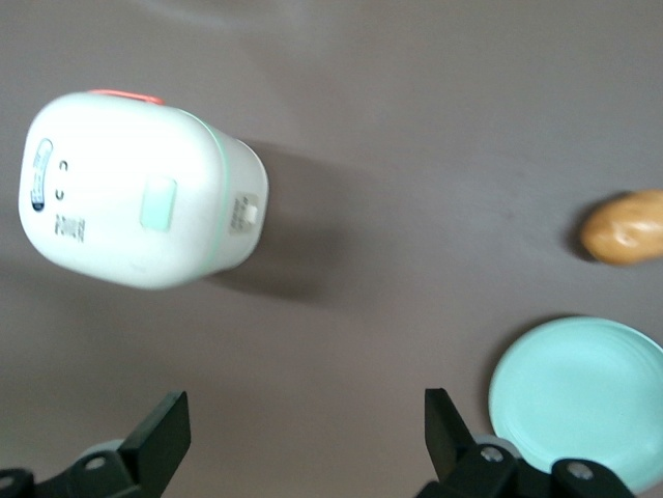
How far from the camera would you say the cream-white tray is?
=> Not in this picture
distance camera the surface at (500, 95)
=> 17.5 inches
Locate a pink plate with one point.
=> No pink plate visible
What's the z-distance of the surface at (57, 361) from the camera?
=> 22.2 inches
